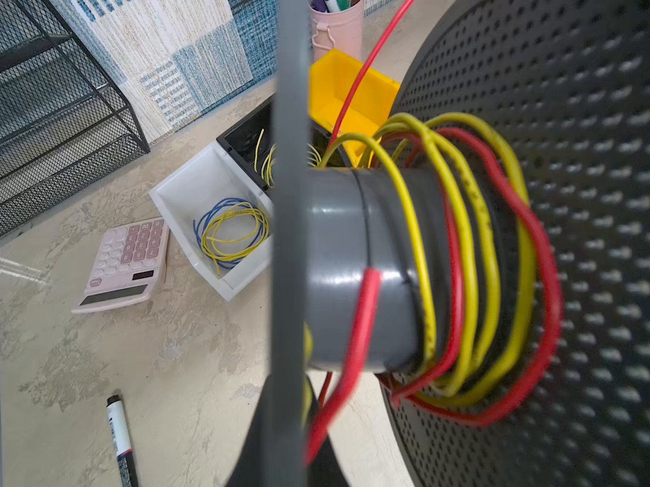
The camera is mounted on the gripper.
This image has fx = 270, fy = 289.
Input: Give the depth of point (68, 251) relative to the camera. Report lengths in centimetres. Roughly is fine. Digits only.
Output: 42
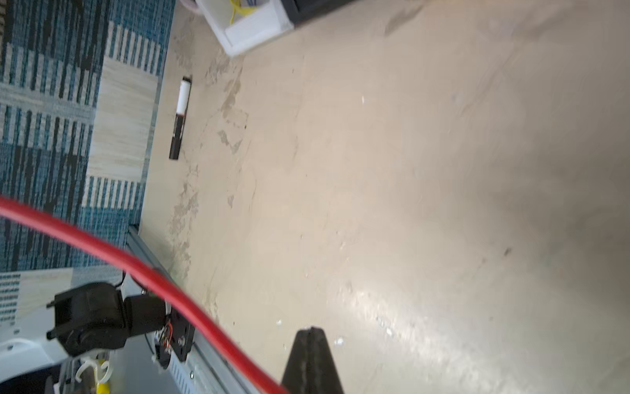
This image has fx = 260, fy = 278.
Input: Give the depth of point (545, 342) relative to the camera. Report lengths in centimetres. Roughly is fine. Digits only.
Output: 15
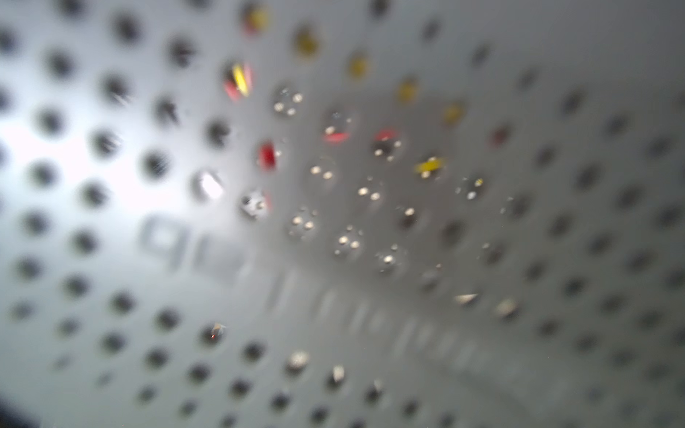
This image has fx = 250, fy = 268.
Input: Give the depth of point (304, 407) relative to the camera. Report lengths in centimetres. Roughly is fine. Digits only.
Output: 6
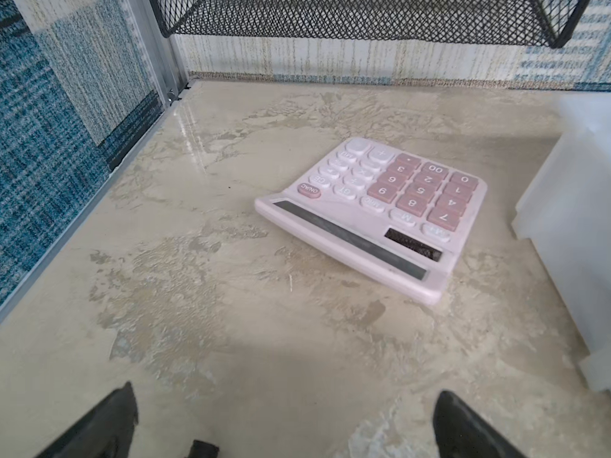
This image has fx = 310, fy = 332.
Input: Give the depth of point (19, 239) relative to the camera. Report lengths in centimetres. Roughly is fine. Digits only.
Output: 26
